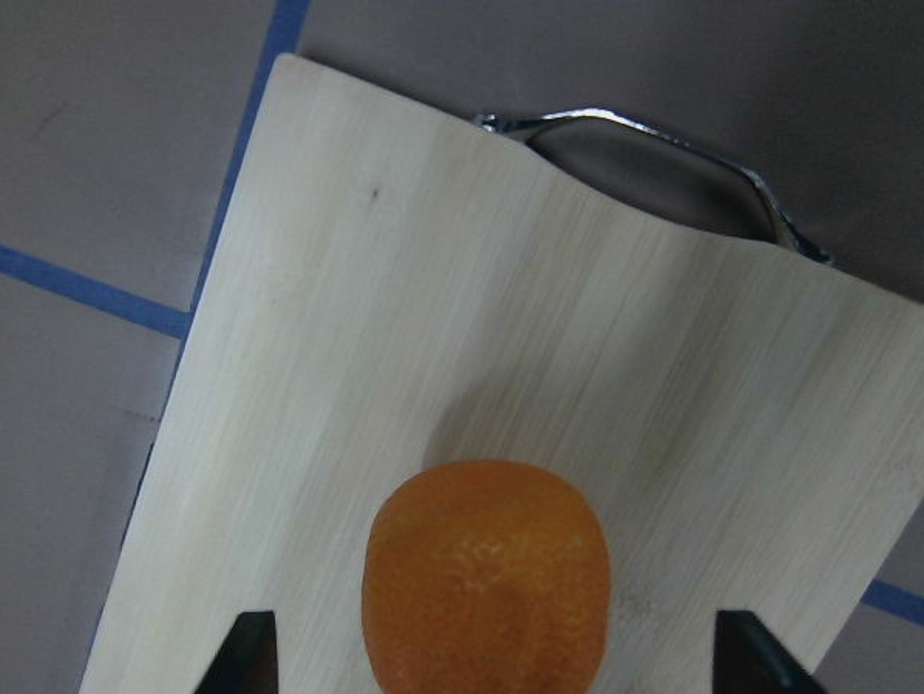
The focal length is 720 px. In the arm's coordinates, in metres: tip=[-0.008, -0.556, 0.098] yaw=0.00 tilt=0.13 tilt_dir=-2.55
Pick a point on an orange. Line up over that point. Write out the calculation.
Orange: at (489, 594)
Spot straight below the gripper: (492, 592)
Gap right in the picture: about -0.001 m
Gap up in the picture: about 0.000 m
Picture right, in the arm's axes = (cos(yaw), sin(yaw)) = (cos(0.00), sin(0.00)) = (1.000, 0.000)
Picture up, in the arm's axes = (-sin(yaw), cos(yaw)) = (0.000, 1.000)
Move = gap right * picture right + gap up * picture up = -0.001 * (1.000, 0.000) + 0.000 * (0.000, 1.000) = (-0.001, 0.000) m
Target = tip + move = (-0.008, -0.556) + (-0.001, 0.000) = (-0.009, -0.556) m
Length of the move = sqrt((-0.001)^2 + 0.000^2) = 0.001 m
Lined up to begin with (within 0.02 m)? 0.001 < 0.02, so yes
